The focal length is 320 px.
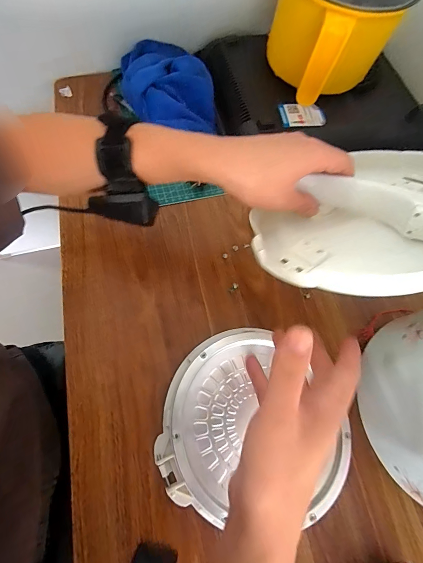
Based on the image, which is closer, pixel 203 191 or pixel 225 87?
pixel 203 191

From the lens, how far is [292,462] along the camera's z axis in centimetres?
20.2

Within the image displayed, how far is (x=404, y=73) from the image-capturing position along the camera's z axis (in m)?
0.560

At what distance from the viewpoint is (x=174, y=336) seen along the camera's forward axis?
0.386 m

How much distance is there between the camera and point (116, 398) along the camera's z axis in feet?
1.159

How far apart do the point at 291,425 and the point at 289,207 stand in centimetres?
20.2

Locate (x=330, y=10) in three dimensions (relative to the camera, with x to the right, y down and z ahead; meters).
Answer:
(0.134, -0.309, 0.353)

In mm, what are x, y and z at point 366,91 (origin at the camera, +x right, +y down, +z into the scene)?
(246, -307, 512)

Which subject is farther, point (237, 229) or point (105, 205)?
point (237, 229)

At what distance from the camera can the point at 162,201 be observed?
1.477 feet

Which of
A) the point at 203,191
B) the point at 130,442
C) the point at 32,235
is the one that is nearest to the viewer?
the point at 130,442

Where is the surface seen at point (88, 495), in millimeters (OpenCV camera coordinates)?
(-125, 214, 324)

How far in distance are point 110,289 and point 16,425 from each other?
0.173 meters

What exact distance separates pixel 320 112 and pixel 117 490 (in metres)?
0.546

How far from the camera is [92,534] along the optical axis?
0.314 meters

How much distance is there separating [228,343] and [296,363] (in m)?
0.162

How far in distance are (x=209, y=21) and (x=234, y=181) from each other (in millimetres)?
508

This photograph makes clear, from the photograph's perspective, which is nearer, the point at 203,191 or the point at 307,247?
the point at 307,247

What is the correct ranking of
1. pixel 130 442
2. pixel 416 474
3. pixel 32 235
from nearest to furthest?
pixel 416 474 < pixel 130 442 < pixel 32 235

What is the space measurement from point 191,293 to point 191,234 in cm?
8.3

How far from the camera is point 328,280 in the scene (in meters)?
0.270

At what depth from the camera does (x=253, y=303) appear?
1.354ft

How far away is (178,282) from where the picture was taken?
414mm
